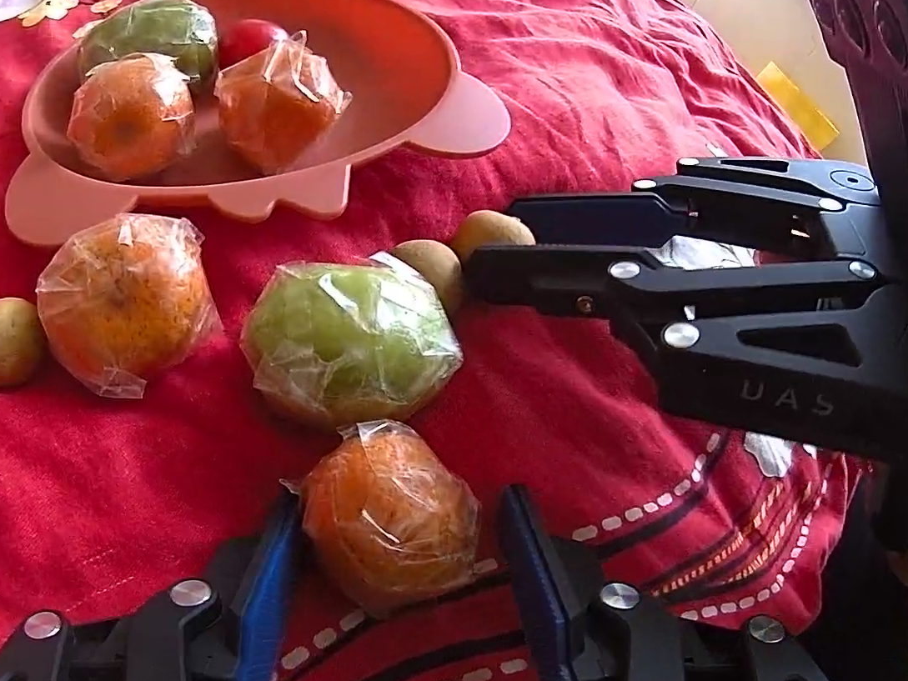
- If the photo were mistakenly rotated 180 degrees and then flipped left-to-right, which side of centre would the small brown fruit @ [6, 341] be on, left or right?
= left
- Suppose each object is pasted where the other one was. Is the small brown fruit @ [6, 341] now to the right or left of the wrapped green fruit @ [349, 341]?
= right
